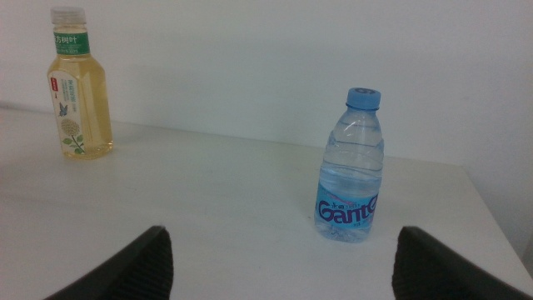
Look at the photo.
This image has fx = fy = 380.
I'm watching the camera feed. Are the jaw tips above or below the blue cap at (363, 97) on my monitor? below
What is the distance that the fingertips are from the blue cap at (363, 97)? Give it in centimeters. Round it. 26 centimeters
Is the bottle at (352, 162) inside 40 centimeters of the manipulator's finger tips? yes
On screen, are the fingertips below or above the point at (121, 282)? above
